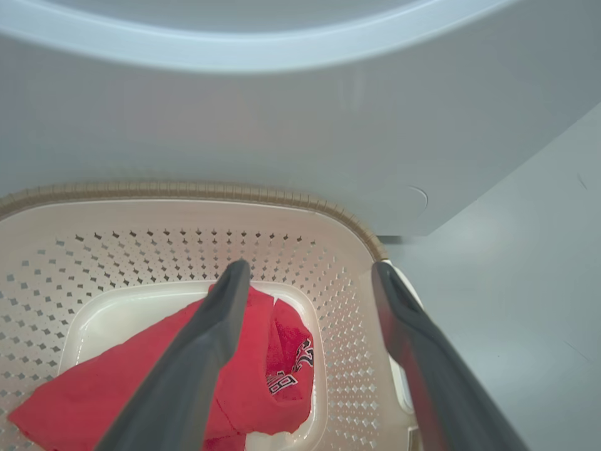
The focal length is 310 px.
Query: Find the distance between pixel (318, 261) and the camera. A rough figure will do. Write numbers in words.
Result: ten inches
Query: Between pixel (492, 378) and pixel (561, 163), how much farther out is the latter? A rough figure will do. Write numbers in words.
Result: ten inches
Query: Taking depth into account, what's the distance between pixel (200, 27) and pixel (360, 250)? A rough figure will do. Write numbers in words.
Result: seven inches
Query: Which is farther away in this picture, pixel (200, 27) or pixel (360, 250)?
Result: pixel (360, 250)
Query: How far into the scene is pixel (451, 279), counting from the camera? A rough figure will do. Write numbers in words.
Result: sixteen inches
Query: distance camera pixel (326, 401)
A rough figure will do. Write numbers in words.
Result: ten inches
